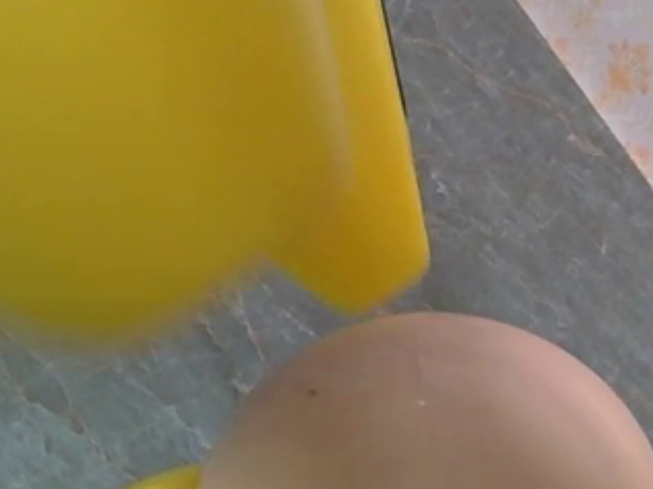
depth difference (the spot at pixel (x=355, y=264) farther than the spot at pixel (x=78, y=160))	5.6 cm
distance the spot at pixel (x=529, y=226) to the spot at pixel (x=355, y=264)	48.9 cm
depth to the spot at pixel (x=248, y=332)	44.8 cm
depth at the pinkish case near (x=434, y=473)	7.1 cm
